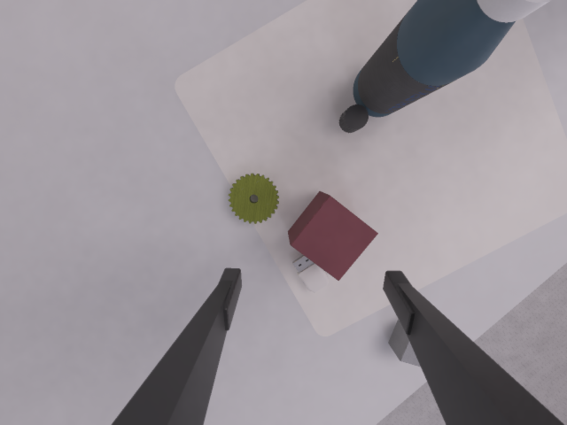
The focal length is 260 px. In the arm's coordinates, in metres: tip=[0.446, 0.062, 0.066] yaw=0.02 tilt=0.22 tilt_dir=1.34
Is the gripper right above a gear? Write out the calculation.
Gear: at (245, 203)
Where the gripper would land: (303, 251)
Error right in the image ≈ -0.051 m
Error up in the image ≈ 0.035 m
Image right, in the arm's axes = (cos(yaw), sin(yaw)) = (cos(0.02), sin(0.02)) = (1.000, 0.020)
Image up, in the arm's axes = (-sin(yaw), cos(yaw)) = (-0.020, 1.000)
Move = error right * image right + error up * image up = -0.051 * (1.000, 0.020) + 0.035 * (-0.020, 1.000) = (-0.052, 0.034) m
Target = tip + move = (0.446, 0.062) + (-0.052, 0.034) = (0.394, 0.096) m
Length of the move = sqrt((-0.052)^2 + 0.034^2) = 0.062 m
Lined up (within 0.02 m)? 0.062 >= 0.02, so no
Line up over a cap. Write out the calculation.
Cap: at (353, 119)
Where the gripper would land: (303, 251)
Error right in the image ≈ 0.046 m
Error up in the image ≈ 0.110 m
Image right, in the arm's axes = (cos(yaw), sin(yaw)) = (cos(0.02), sin(0.02)) = (1.000, 0.020)
Image up, in the arm's axes = (-sin(yaw), cos(yaw)) = (-0.020, 1.000)
Move = error right * image right + error up * image up = 0.046 * (1.000, 0.020) + 0.110 * (-0.020, 1.000) = (0.044, 0.111) m
Target = tip + move = (0.446, 0.062) + (0.044, 0.111) = (0.490, 0.173) m
Length of the move = sqrt(0.044^2 + 0.111^2) = 0.119 m
Already lined up (within 0.02 m)? 0.119 >= 0.02, so no
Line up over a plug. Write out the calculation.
Plug: at (310, 274)
Where the gripper would land: (303, 251)
Error right in the image ≈ 0.012 m
Error up in the image ≈ -0.037 m
Image right, in the arm's axes = (cos(yaw), sin(yaw)) = (cos(0.02), sin(0.02)) = (1.000, 0.020)
Image up, in the arm's axes = (-sin(yaw), cos(yaw)) = (-0.020, 1.000)
Move = error right * image right + error up * image up = 0.012 * (1.000, 0.020) + (-0.037) * (-0.020, 1.000) = (0.013, -0.037) m
Target = tip + move = (0.446, 0.062) + (0.013, -0.037) = (0.459, 0.025) m
Length of the move = sqrt(0.013^2 + (-0.037)^2) = 0.039 m
Already lined up (within 0.02 m)? 0.039 >= 0.02, so no
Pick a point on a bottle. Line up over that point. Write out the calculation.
Bottle: at (434, 50)
Where the gripper would land: (303, 251)
Error right in the image ≈ 0.060 m
Error up in the image ≈ 0.126 m
Image right, in the arm's axes = (cos(yaw), sin(yaw)) = (cos(0.02), sin(0.02)) = (1.000, 0.020)
Image up, in the arm's axes = (-sin(yaw), cos(yaw)) = (-0.020, 1.000)
Move = error right * image right + error up * image up = 0.060 * (1.000, 0.020) + 0.126 * (-0.020, 1.000) = (0.057, 0.127) m
Target = tip + move = (0.446, 0.062) + (0.057, 0.127) = (0.503, 0.189) m
Length of the move = sqrt(0.057^2 + 0.127^2) = 0.139 m
Already lined up (within 0.02 m)? 0.139 >= 0.02, so no
